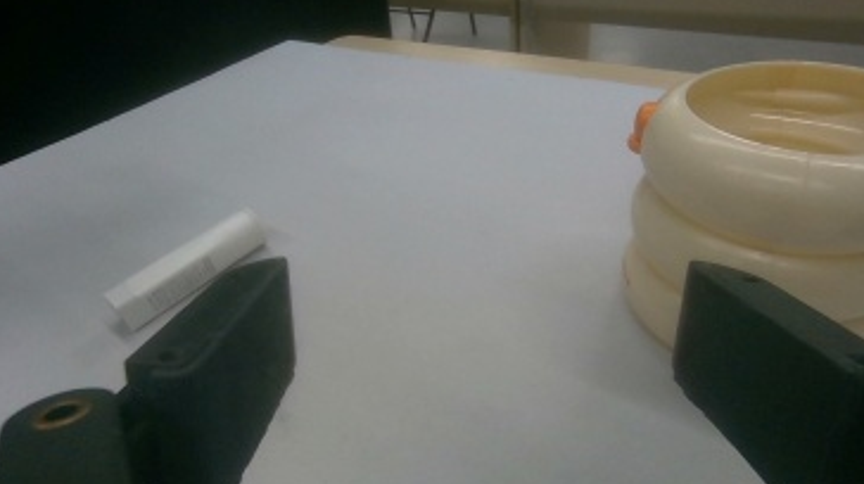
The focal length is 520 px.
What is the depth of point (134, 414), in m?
0.065
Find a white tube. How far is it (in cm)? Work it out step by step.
Location: (172, 278)
Edge pixels: (118, 313), (257, 221)
Apparent span = sqrt((257 - 118)^2 + (313 - 221)^2) = 167 px
Real span ≈ 8.7 cm
Distance from the camera = focal length * real span / apparent span = 520 * 8.7 / 167 = 27.1 cm
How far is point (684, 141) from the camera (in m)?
0.177
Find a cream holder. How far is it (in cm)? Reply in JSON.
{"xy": [786, 193], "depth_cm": 15.8}
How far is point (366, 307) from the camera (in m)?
0.270
